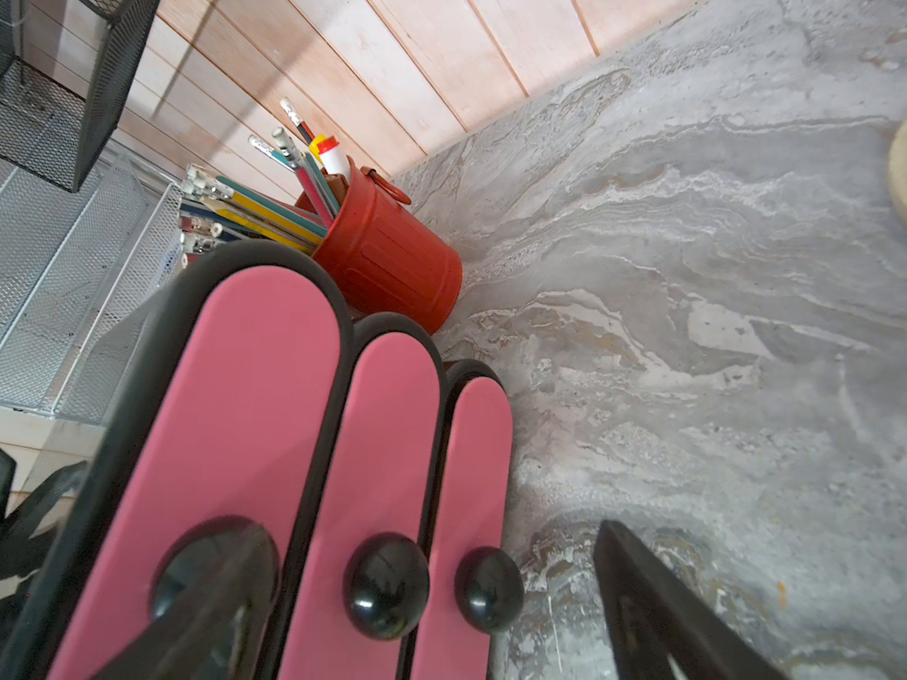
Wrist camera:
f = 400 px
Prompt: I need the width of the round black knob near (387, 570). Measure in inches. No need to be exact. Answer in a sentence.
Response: The estimated width of the round black knob near (387, 570) is 1 in.

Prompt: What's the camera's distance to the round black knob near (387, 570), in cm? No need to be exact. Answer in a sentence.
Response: The round black knob near (387, 570) lies at roughly 13 cm from the camera.

